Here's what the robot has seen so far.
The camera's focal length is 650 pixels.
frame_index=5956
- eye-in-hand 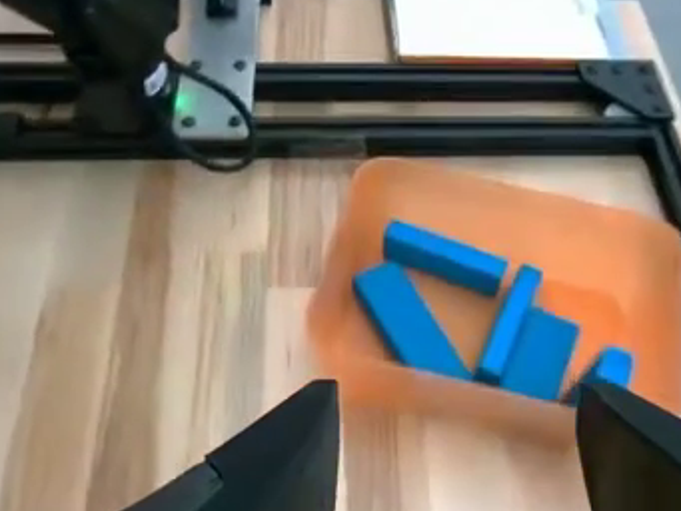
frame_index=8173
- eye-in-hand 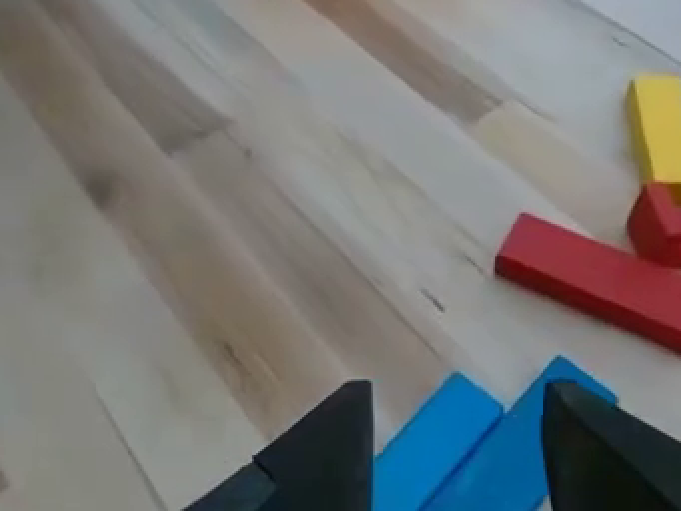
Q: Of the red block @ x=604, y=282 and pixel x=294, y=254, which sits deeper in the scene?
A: pixel x=294, y=254
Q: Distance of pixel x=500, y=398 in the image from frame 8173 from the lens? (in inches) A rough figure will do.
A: about 10 in
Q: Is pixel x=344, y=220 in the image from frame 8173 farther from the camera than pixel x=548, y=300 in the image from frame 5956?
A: nope
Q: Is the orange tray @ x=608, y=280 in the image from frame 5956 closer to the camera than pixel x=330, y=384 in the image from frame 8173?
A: nope
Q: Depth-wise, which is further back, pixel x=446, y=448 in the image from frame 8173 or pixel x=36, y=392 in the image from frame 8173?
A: pixel x=36, y=392 in the image from frame 8173
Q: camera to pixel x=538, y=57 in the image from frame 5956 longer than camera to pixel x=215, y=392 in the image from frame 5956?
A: yep
